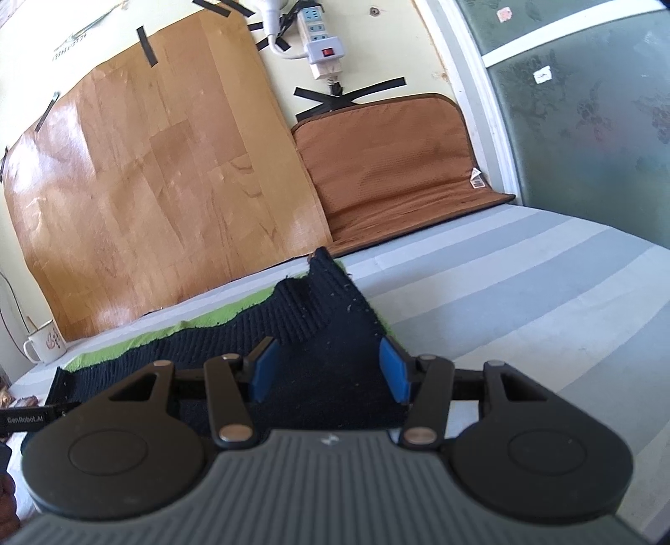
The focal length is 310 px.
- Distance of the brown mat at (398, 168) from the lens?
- Roughly 49.6 cm.
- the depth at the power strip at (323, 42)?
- Somewhere near 40.6 cm.
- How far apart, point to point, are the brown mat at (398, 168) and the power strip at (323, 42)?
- Roughly 25.2 cm in a straight line.
